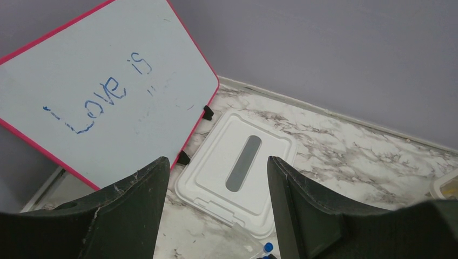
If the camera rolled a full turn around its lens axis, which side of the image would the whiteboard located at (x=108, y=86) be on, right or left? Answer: Left.
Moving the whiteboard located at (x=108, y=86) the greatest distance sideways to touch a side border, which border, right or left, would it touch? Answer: Right.
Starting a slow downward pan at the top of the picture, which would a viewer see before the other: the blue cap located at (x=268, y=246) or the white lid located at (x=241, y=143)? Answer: The white lid.
